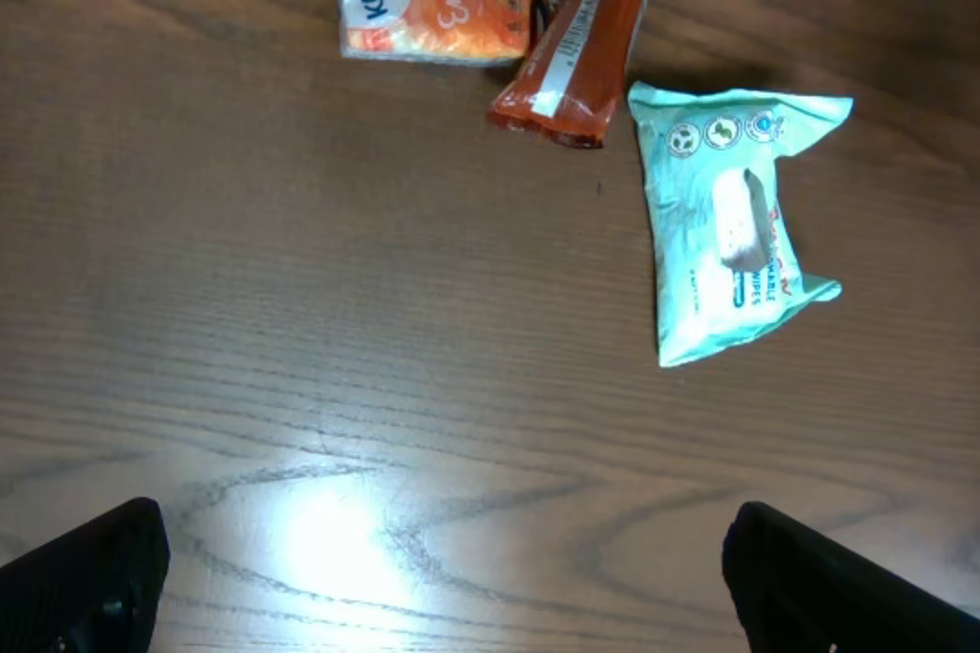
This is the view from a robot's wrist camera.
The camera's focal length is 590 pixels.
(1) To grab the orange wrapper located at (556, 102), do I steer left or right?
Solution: Right
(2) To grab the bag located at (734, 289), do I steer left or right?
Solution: Right
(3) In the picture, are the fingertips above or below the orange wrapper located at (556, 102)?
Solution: Below
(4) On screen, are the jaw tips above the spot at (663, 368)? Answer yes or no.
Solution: No
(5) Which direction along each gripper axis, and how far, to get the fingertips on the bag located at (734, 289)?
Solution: 13.0 cm to the right, then 2.7 cm down, then 17.2 cm forward
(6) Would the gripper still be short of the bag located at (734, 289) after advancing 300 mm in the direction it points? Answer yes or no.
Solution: No
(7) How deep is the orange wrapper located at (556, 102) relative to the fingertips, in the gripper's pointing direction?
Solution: About 16.8 cm
